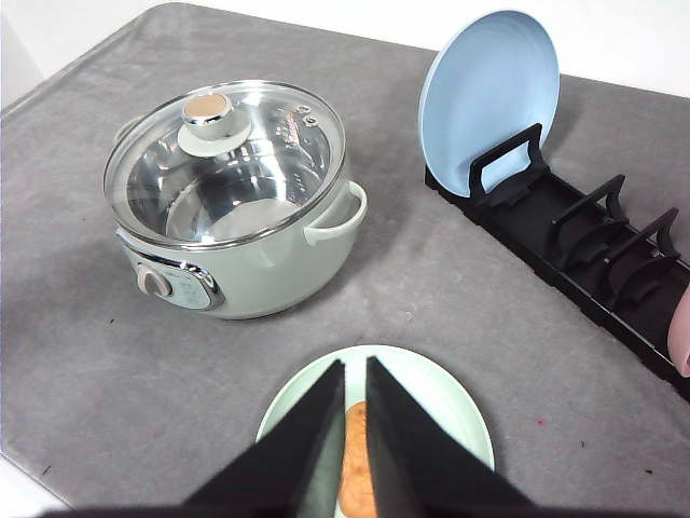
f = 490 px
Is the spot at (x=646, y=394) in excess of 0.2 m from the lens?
yes
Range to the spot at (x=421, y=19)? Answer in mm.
794 mm
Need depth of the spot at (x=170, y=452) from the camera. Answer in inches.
17.5 in
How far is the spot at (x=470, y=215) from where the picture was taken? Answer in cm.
57.8 cm
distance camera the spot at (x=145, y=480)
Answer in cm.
43.2 cm
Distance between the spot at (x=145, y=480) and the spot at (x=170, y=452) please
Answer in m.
0.030 m
